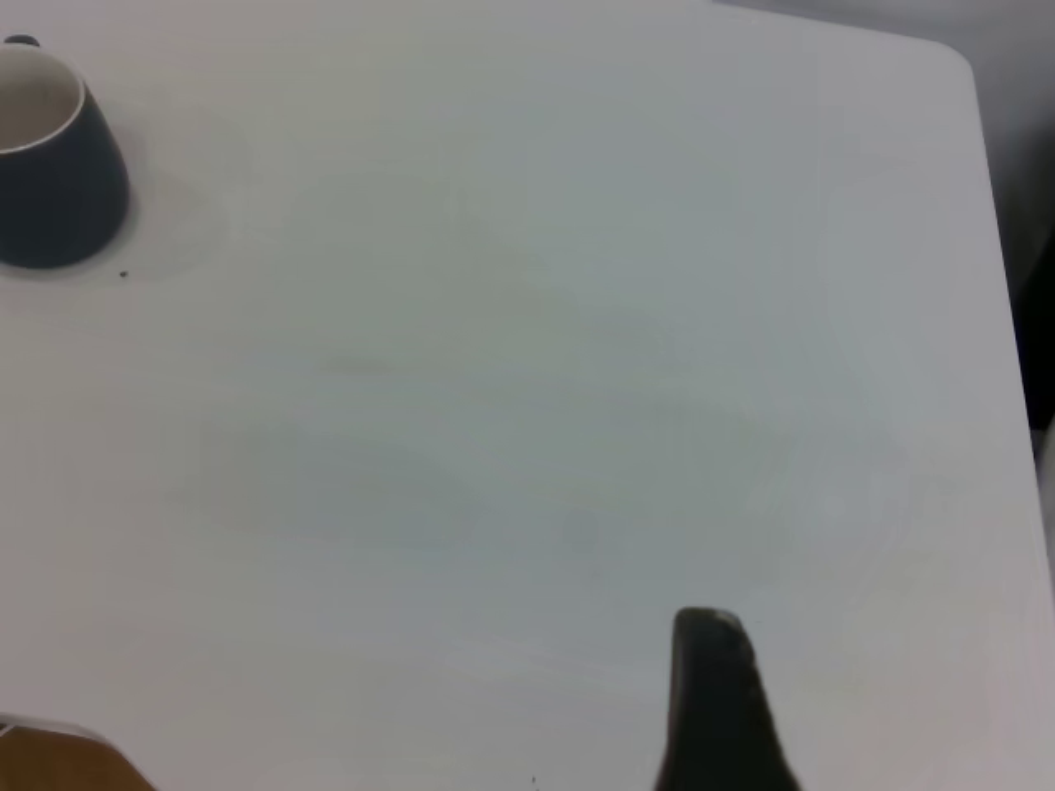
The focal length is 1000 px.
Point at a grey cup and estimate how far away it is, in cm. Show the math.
Position in the image: (58, 198)
Edges: (65, 63), (65, 266)
Size in pixels = 266 - 63 = 203 px
True size ≈ 10.5 cm
Distance from the camera = focal length × true size / size in pixels = 1000 × 10.5 / 203 = 51.7 cm
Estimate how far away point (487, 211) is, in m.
0.59
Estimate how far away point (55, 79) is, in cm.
50.8
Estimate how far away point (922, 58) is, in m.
0.69
